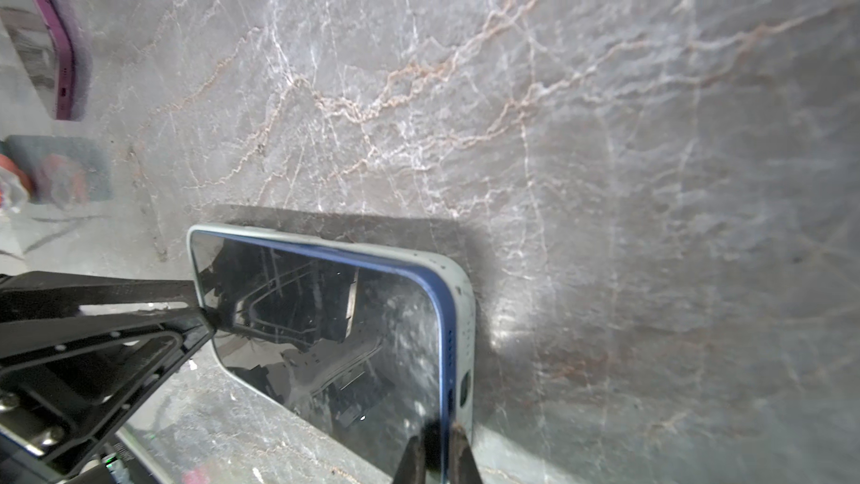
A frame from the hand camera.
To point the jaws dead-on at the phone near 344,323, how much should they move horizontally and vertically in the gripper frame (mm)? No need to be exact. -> left: 28 / up: 27
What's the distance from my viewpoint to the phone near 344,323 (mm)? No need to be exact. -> 102
